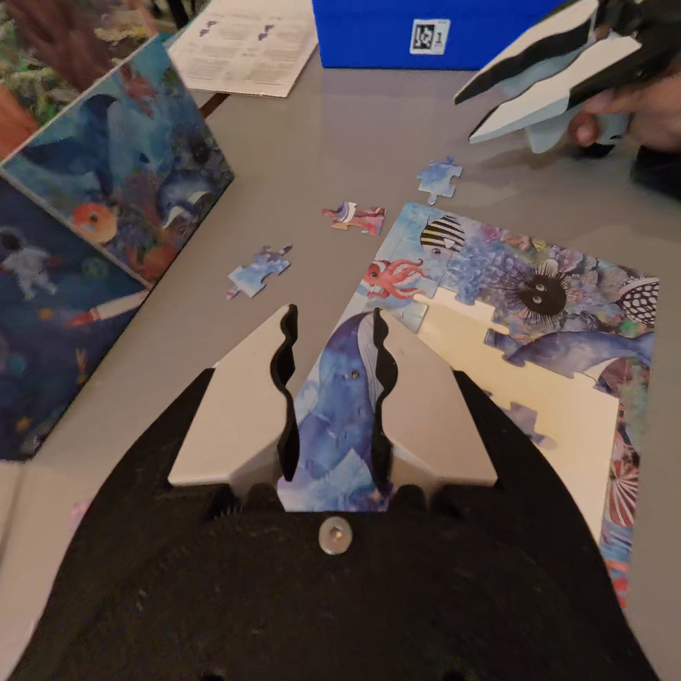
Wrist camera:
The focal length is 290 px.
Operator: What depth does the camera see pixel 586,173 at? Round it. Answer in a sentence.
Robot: In this image, the depth of pixel 586,173 is roughly 28 cm.
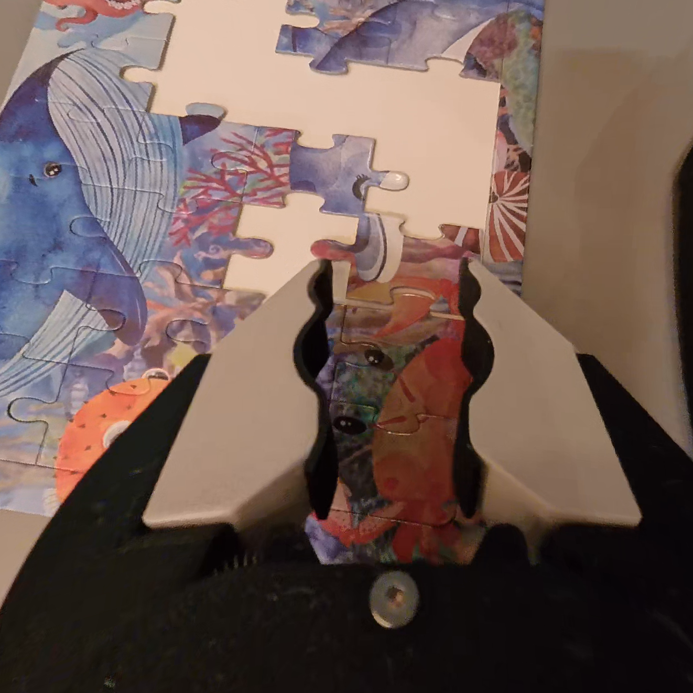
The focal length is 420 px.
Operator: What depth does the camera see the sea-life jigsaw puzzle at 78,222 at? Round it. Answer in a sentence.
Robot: In this image, the depth of the sea-life jigsaw puzzle at 78,222 is roughly 17 cm.
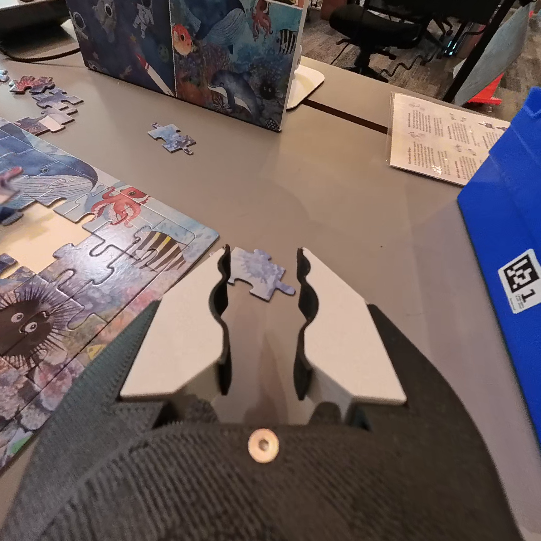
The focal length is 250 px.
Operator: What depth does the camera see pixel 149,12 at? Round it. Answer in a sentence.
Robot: In this image, the depth of pixel 149,12 is roughly 29 cm.
